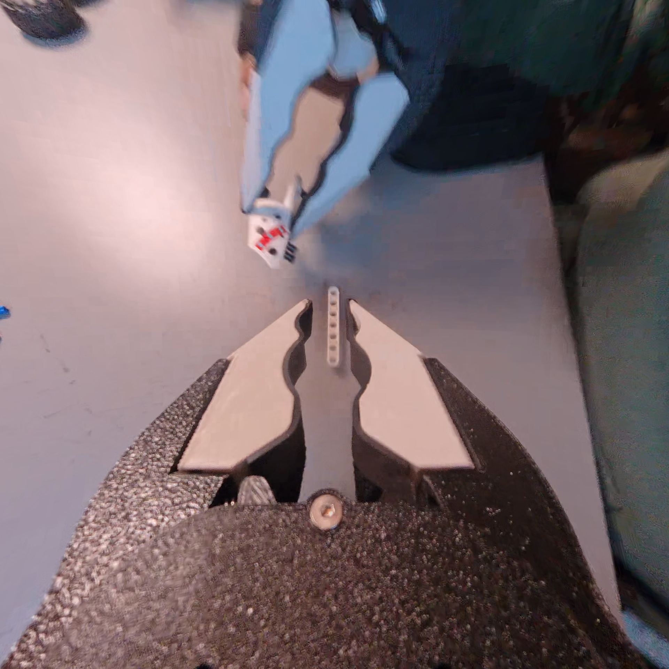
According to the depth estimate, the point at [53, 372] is 16.9 cm from the camera.
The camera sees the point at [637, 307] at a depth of 16.9 cm.
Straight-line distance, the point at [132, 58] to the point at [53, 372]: 29.5 cm.
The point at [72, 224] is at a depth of 20.2 cm.
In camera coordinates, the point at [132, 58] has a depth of 26.1 cm.
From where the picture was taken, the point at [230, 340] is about 18.6 cm away.
